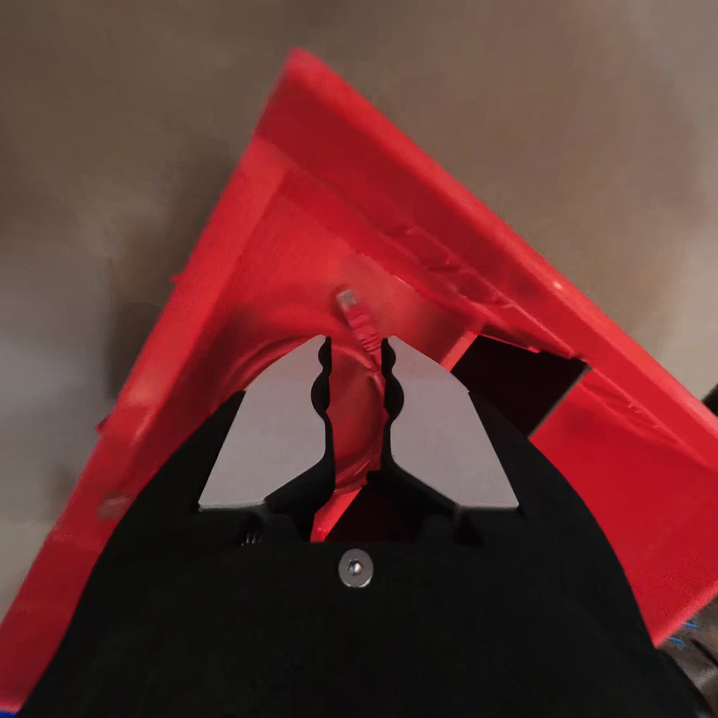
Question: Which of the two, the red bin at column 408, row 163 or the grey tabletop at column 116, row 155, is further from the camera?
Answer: the grey tabletop

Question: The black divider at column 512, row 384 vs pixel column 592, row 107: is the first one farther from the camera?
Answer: no

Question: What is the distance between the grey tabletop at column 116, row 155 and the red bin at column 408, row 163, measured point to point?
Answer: 15.2 cm

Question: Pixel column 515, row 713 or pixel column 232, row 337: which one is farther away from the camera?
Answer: pixel column 232, row 337

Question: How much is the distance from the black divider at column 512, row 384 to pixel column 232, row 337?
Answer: 14.8 cm

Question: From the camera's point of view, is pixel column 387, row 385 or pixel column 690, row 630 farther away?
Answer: pixel column 690, row 630

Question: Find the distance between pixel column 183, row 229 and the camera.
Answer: 15.5 cm

